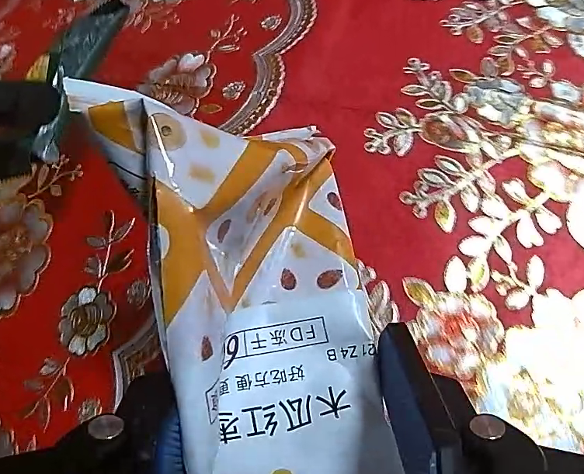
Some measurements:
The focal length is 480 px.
How far is point column 75, row 24 from where the picture was taken, in centimetres? Roughly is fine.
18
what's the real distance point column 370, row 409 to the pouch located at column 262, row 308
I need it in centimetres. Roughly is fine.
4
The pouch located at column 262, row 308 — depth, in centimetres? Roughly is fine.
12
What is the distance between the camera and point column 487, row 110, in centimetres? Roughly is fine.
19
Point column 415, row 109 vs point column 370, row 409: is the first one farther from the camera? (Y/N)
Y
